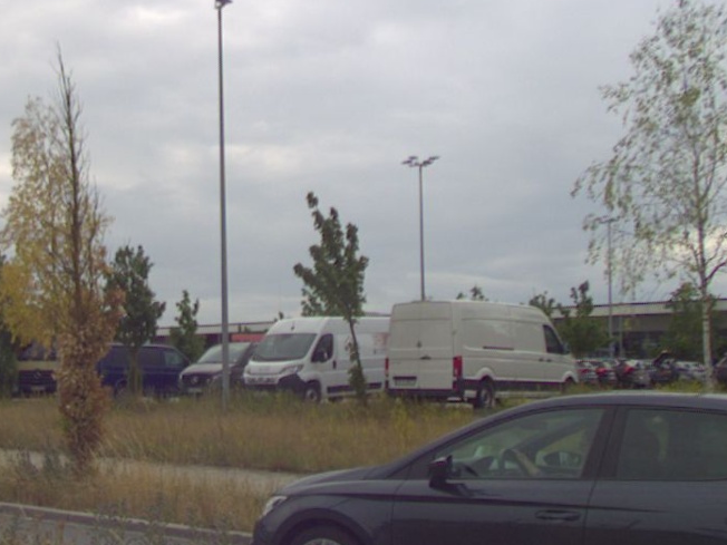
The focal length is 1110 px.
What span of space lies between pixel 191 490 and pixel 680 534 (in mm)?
8006

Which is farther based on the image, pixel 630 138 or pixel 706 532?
pixel 630 138

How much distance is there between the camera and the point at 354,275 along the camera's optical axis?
968 inches

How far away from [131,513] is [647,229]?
30.8 feet

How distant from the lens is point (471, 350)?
2609 centimetres

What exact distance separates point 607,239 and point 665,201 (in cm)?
104

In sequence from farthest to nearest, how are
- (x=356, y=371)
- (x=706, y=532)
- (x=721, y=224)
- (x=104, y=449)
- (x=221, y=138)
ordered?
(x=221, y=138) → (x=356, y=371) → (x=721, y=224) → (x=104, y=449) → (x=706, y=532)

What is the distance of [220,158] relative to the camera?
2919cm

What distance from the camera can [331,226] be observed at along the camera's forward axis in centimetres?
2448

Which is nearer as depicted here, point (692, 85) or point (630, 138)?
point (692, 85)

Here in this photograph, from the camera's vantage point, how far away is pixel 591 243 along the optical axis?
18.3 m

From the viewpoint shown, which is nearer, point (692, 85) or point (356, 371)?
point (692, 85)

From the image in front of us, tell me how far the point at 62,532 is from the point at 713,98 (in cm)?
1094

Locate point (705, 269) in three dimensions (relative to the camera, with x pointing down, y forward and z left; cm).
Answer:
(-1, 1697, -460)

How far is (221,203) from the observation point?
95.3ft

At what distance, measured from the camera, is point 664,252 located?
58.3ft

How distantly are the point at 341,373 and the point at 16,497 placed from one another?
18107mm

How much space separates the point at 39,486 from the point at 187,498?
186 cm

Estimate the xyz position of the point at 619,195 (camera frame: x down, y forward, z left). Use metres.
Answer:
(-1.03, 17.05, -3.48)

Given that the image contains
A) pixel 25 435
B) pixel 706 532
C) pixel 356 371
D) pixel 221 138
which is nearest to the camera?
pixel 706 532

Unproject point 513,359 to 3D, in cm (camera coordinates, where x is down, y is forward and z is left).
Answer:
(202, 2763, -338)

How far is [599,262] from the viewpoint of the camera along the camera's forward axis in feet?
59.4

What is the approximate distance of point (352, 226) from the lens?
81.2 ft
